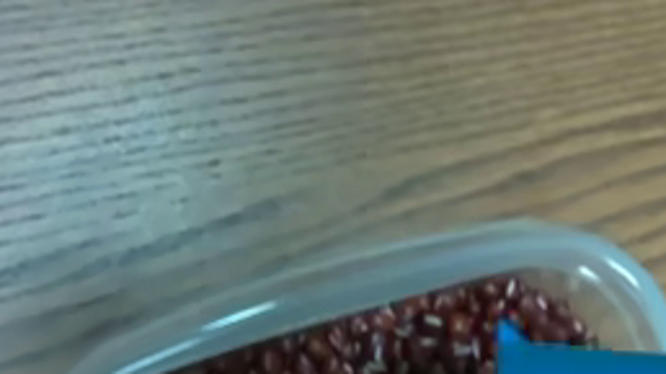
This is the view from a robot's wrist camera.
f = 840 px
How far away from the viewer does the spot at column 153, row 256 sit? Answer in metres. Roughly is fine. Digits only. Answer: 0.25
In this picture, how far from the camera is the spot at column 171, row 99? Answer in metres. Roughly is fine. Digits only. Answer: 0.25
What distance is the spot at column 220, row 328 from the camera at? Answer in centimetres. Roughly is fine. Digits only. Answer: 18
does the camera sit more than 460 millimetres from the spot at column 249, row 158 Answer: no
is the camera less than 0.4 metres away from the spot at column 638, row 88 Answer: yes
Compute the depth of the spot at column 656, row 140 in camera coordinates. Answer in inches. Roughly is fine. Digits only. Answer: 11
